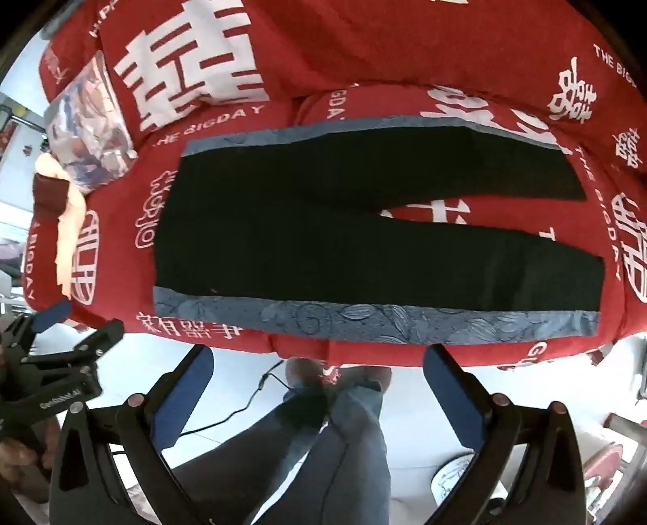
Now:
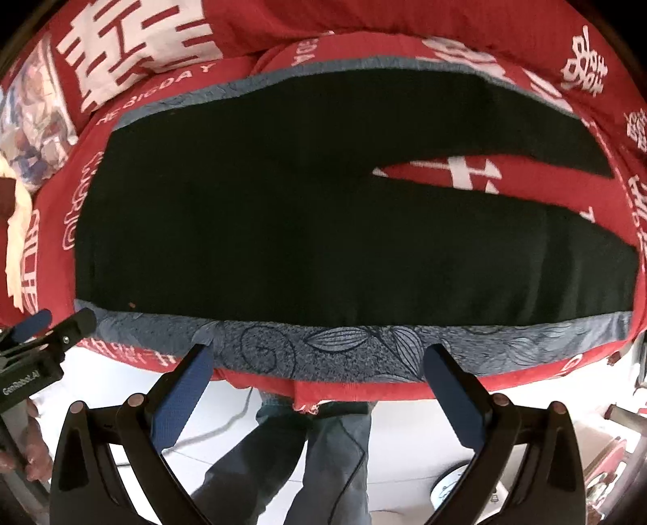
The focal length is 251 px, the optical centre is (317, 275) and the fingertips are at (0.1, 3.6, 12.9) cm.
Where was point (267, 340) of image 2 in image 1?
[314, 313]
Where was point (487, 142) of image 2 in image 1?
[468, 181]
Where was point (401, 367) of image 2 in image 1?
[396, 331]
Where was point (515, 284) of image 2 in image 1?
[477, 282]
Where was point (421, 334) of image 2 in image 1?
[408, 310]
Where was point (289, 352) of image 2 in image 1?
[328, 320]
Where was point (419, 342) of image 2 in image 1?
[407, 315]
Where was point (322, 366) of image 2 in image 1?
[348, 329]
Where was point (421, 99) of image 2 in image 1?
[420, 152]
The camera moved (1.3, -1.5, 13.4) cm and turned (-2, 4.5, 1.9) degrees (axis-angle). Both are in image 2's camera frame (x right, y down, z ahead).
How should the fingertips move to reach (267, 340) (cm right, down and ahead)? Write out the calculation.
Same point in image 1: (314, 313)
Lens distortion: too large to triangulate
Depth ~ 19.9 cm
Right of the camera ~ -4.2 cm
Down from the camera ~ 5.4 cm
From the fingertips = (right, down, depth) - fingertips = (-4.2, 5.4, 19.9) - (0.1, 3.6, 12.9) = (-4.3, 1.8, 7.0) cm
Is that point where the fingertips would close? no
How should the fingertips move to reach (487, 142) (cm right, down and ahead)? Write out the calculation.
Same point in image 1: (468, 181)
Lens distortion: too large to triangulate
Depth ~ 18.1 cm
Right of the camera ~ 17.0 cm
Down from the camera ~ -13.3 cm
From the fingertips = (right, down, depth) - fingertips = (17.0, -13.3, 18.1) - (0.1, 3.6, 12.9) = (16.9, -16.9, 5.2) cm
Is that point where the fingertips would close? no
